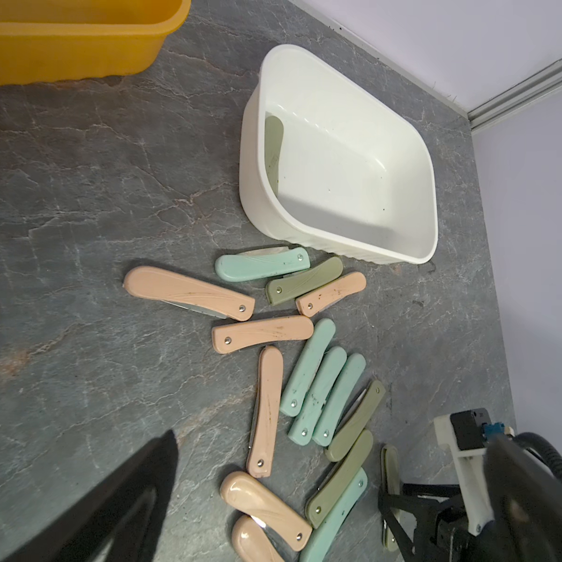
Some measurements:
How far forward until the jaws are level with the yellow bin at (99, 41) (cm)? ~16.7 cm
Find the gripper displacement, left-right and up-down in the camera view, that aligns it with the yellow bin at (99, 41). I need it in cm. 13.3 cm left / 12.1 cm up
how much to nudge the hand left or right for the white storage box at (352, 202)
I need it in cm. 4.1 cm right
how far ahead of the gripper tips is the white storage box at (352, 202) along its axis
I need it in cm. ~33.0 cm
